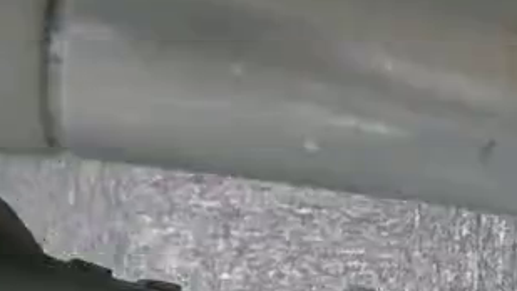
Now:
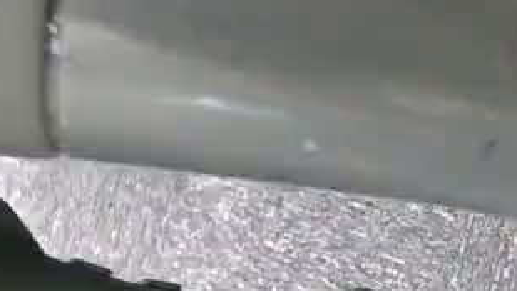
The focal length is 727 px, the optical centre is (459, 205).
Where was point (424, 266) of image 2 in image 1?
[383, 249]
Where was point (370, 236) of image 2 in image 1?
[324, 237]
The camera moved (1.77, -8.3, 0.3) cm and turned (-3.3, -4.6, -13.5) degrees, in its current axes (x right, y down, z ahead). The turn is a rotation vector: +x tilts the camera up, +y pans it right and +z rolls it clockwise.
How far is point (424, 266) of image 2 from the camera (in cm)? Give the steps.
In image 1: (383, 249)
Lens distortion: small
Without the rotation = (383, 249) rotated by (3.3, 4.6, 13.5) degrees = (438, 195)
Shift in y = 195 − 266 = -71 px
Pixels from centre = 195 − 205 = -10 px
Depth = (focal length × move down − pixels from centre × move ahead) / shift = (727 × (-8.3) − (-10) × 0.3) / (-71) = (-6034.1 − (-3)) / (-71) = -6031.1 / (-71) = 84.9 cm
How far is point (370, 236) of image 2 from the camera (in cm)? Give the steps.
In image 1: (324, 237)
Lens distortion: small
Without the rotation = (324, 237) rotated by (3.3, 4.6, 13.5) degrees = (384, 170)
Shift in y = 170 − 236 = -66 px
Pixels from centre = 170 − 205 = -35 px
Depth = (focal length × move down − pixels from centre × move ahead) / shift = (727 × (-8.3) − (-35) × 0.3) / (-66) = (-6034.1 − (-10.5)) / (-66) = -6023.6 / (-66) = 91.3 cm
